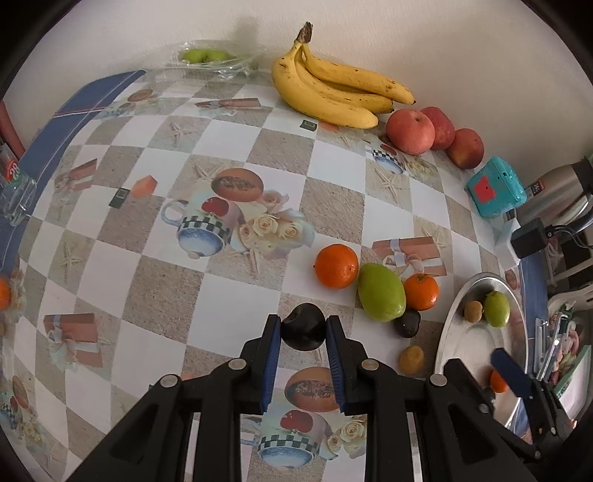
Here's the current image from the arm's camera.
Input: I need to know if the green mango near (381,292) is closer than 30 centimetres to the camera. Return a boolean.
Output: true
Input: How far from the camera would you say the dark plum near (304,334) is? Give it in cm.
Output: 11.6 centimetres or so.
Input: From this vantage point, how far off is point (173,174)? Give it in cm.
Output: 19.9 centimetres from the camera.
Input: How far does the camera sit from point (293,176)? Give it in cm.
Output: The camera is 22.3 centimetres from point (293,176).
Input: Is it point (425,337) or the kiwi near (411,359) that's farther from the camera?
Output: That's point (425,337).
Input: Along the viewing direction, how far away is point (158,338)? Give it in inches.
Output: It's about 5.9 inches away.
